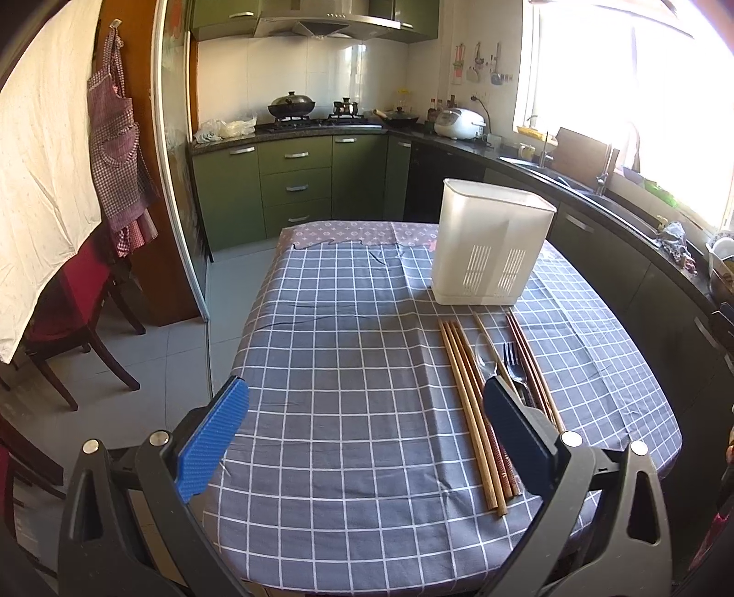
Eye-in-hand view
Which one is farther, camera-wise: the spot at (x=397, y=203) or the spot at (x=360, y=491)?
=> the spot at (x=397, y=203)
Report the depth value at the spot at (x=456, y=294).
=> roughly 1.2 feet
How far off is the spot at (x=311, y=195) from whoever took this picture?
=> roughly 5.7 feet
